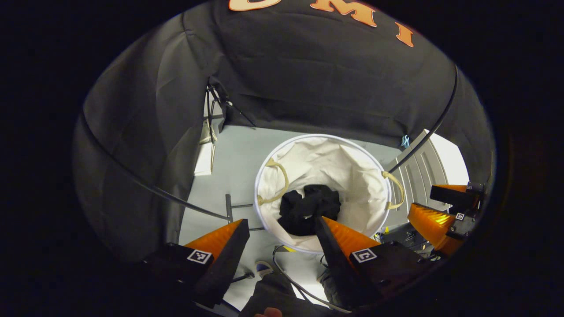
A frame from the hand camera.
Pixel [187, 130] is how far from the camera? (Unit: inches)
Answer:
Close to 27.9 inches.
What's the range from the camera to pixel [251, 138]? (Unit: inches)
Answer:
Estimated at 39.3 inches.
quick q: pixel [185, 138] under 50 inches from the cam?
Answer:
Yes
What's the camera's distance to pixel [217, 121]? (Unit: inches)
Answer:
Its depth is about 39.5 inches.
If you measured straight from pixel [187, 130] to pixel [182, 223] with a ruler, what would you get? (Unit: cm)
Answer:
Looks like 66.9 centimeters.
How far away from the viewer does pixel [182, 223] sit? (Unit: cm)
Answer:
63.9 centimeters from the camera.
